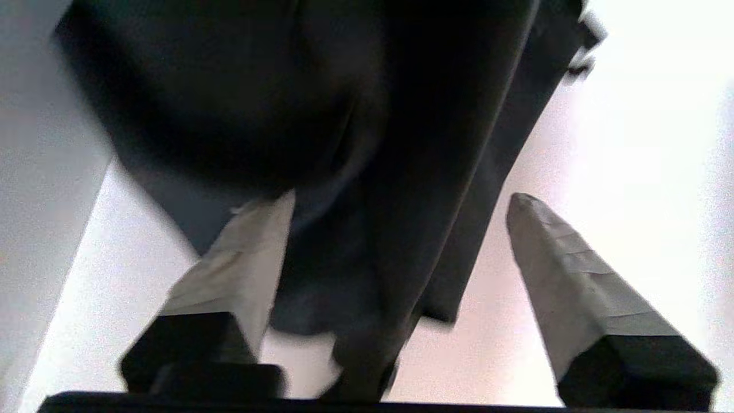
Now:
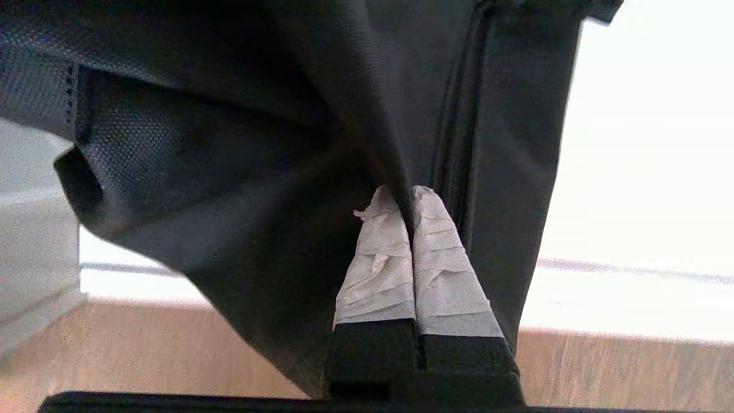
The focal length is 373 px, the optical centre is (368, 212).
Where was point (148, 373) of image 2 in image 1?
out of view
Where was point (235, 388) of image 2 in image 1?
out of view
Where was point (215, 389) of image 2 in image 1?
out of view
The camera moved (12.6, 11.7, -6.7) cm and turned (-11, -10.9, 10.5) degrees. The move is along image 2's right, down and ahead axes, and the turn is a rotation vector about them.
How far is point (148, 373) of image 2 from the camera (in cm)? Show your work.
Match in image 1: out of view, so can't triangulate
Estimated depth ≈ 40.9 cm
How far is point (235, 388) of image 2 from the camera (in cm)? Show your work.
Match in image 1: out of view, so can't triangulate
Estimated depth ≈ 43.1 cm
